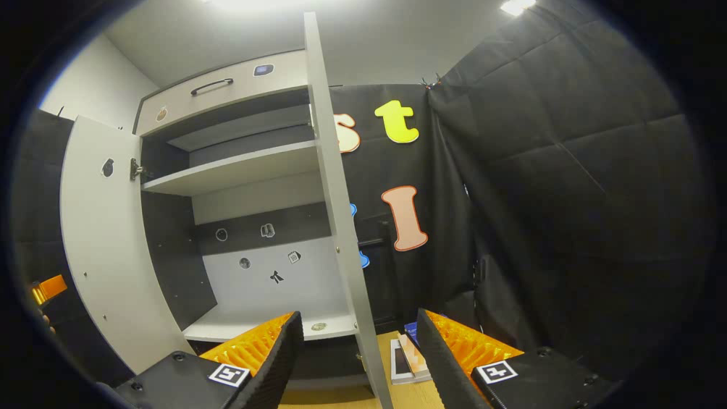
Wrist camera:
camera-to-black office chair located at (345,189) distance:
not in view
white shelf position in the image:
(234,169)
distance the spot at pixel (202,116) to the spot at pixel (501,90):
938 millimeters
